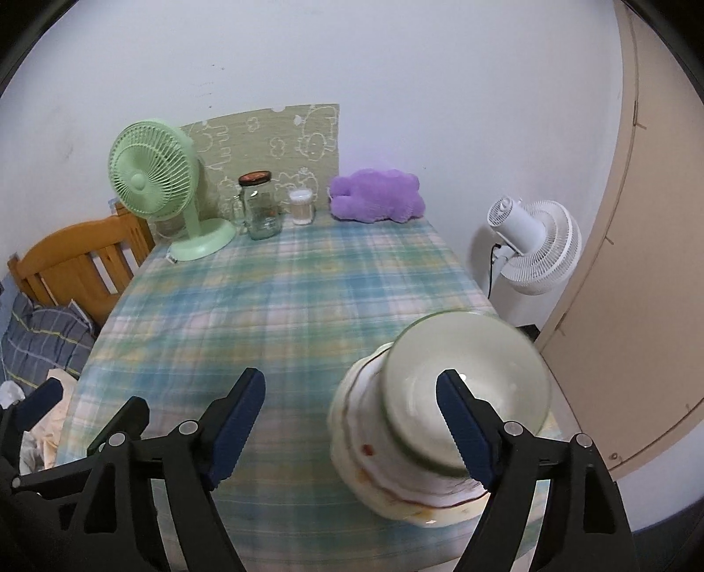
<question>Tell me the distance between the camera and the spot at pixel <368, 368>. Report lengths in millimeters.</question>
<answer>262</answer>
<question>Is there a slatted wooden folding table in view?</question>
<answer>no</answer>
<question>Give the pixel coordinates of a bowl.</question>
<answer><504, 367></answer>
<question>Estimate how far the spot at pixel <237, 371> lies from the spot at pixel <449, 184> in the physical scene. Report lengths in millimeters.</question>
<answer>683</answer>
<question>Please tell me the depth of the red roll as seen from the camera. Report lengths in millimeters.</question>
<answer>not in the image</answer>
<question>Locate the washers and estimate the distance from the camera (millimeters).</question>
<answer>not visible</answer>
